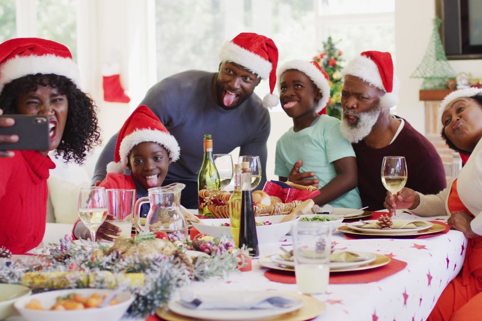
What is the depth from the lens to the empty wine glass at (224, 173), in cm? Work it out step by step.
Opposite edges: (219, 154), (228, 189)
Real size across the line of sight ≈ 13.9 cm
Size in pixels = √((228 − 219)² + (189 − 154)²) = 36 px
Focal length ≈ 630 px
Depth = focal length × real size / size in pixels = 630 × 13.9 / 36 = 243.2 cm
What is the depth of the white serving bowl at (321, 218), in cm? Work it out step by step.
Opposite edges: (300, 216), (337, 228)
Real size across the line of sight ≈ 11.6 cm
Size in pixels = √((337 − 300)² + (228 − 216)²) = 39 px
Depth = focal length × real size / size in pixels = 630 × 11.6 / 39 = 187.4 cm
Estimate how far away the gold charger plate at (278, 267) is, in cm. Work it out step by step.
Opposite edges: (258, 265), (389, 262)
Real size across the line of sight ≈ 27.8 cm
Size in pixels = √((389 − 258)² + (265 − 262)²) = 131 px
Depth = focal length × real size / size in pixels = 630 × 27.8 / 131 = 133.7 cm
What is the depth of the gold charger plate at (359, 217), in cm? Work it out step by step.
Opposite edges: (343, 218), (375, 212)
Real size across the line of sight ≈ 10.9 cm
Size in pixels = √((375 − 343)² + (218 − 212)²) = 33 px
Depth = focal length × real size / size in pixels = 630 × 10.9 / 33 = 208.1 cm
